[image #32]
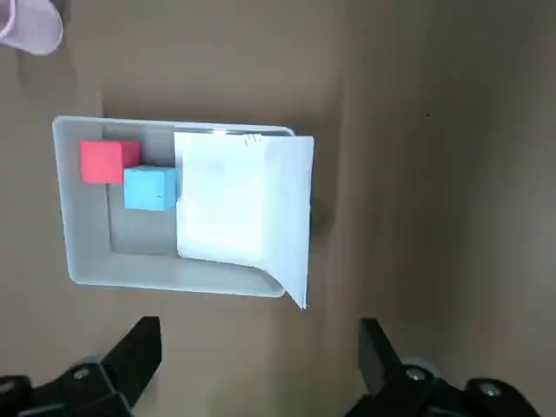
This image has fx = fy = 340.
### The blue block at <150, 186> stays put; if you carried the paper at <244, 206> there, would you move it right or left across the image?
Left.

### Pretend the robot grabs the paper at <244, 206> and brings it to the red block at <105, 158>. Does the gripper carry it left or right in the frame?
Left.

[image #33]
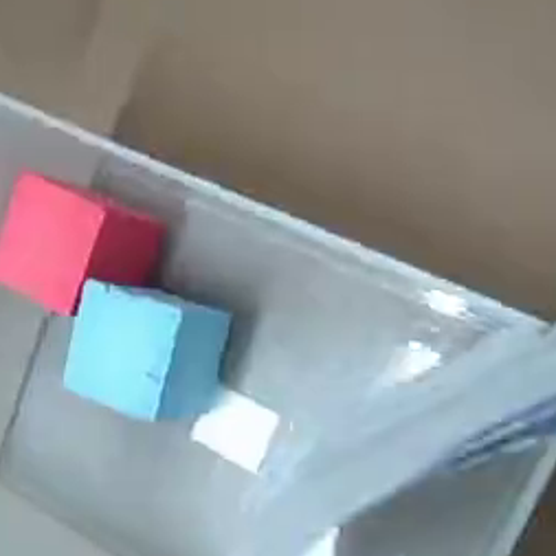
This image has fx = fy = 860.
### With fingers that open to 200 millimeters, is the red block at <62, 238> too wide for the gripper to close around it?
No.

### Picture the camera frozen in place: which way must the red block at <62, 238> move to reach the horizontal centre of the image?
Right.

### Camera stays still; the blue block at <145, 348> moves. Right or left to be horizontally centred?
Right.

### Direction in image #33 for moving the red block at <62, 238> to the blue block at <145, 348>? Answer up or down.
Down.

